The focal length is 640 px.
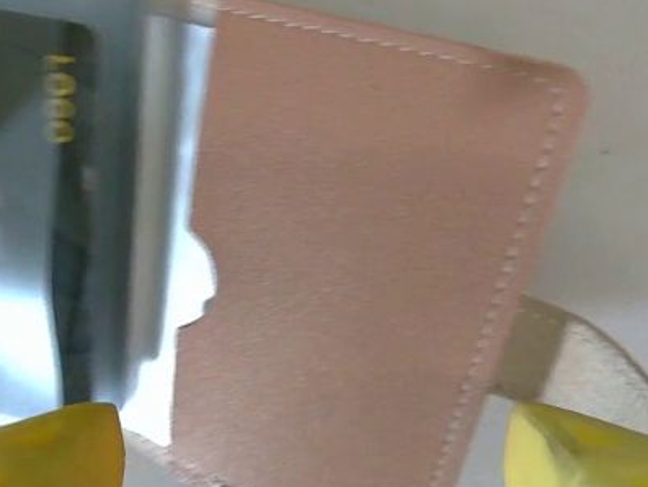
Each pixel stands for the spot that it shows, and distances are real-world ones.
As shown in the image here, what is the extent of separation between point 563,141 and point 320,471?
80mm

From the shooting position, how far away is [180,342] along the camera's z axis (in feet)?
0.413

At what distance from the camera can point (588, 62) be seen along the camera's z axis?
113 millimetres

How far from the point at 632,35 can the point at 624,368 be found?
0.234ft

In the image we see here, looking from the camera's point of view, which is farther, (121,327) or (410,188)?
(121,327)

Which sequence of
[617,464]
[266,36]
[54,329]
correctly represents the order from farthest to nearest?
[54,329], [266,36], [617,464]

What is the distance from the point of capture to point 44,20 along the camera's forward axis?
10.0cm

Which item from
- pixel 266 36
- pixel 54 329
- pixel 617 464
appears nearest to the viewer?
pixel 617 464

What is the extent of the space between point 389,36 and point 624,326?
0.081 m

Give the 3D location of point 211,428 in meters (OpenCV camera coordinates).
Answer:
(-0.023, 0.038, 0.133)

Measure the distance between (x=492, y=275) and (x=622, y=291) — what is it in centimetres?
4.0

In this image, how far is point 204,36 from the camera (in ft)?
0.351

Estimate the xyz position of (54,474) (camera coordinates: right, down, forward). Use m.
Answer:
(-0.030, 0.026, 0.072)

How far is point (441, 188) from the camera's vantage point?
0.349ft

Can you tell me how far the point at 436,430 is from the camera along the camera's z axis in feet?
0.409

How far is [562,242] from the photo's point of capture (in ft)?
0.424

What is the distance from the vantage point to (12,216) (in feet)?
0.376

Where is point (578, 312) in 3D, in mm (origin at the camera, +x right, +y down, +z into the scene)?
(53, 14, 136)

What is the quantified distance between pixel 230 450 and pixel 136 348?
29mm

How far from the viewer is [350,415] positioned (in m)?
0.126

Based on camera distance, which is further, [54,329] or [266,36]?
[54,329]

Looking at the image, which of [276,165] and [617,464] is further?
[276,165]

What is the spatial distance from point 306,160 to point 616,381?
0.088m
